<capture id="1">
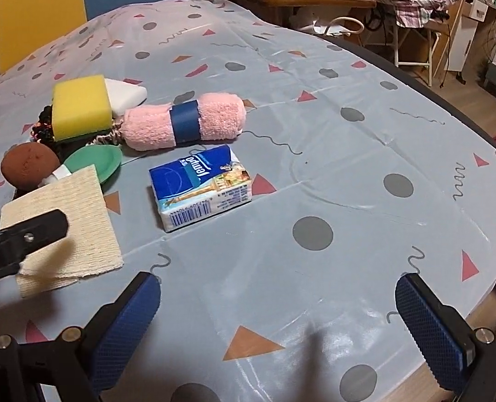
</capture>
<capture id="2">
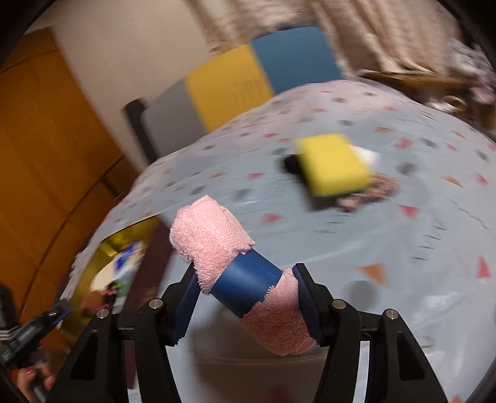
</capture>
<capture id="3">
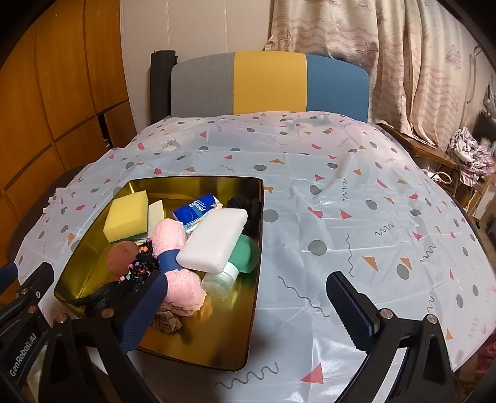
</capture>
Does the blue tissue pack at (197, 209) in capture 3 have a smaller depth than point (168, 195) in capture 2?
yes
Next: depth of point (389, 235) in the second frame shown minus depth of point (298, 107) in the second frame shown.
-12.2in
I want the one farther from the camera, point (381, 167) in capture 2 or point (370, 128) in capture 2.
point (370, 128) in capture 2
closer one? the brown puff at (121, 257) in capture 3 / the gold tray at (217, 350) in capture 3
the gold tray
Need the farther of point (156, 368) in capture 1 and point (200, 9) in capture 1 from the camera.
point (200, 9) in capture 1
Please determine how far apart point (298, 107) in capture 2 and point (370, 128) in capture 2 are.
9.6in
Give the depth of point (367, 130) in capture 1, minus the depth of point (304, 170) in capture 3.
-5.4in
